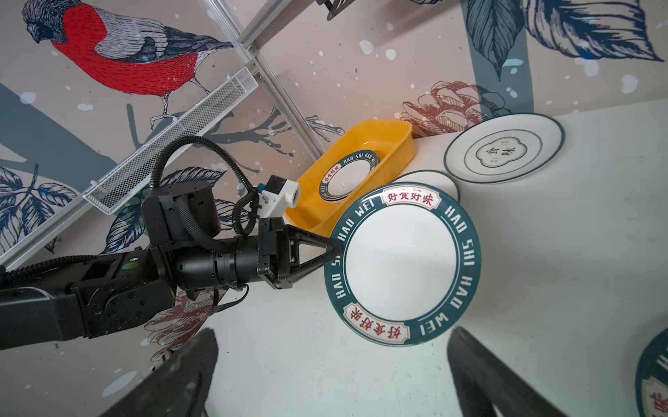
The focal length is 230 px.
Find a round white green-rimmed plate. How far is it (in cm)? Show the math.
Position in the image: (402, 275)
Endpoints: (387, 345), (419, 184)
Span in pixels = sqrt((419 - 387)**2 + (345 - 184)**2) = 164 px
True span ~ 17.3 cm
Distance from the camera = focal length * true span / span in pixels = 230 * 17.3 / 164 = 24.3 cm
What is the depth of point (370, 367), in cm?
32.2
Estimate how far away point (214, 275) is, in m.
0.278
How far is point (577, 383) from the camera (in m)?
0.216
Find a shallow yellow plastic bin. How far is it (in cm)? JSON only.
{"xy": [383, 136], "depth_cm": 65.0}
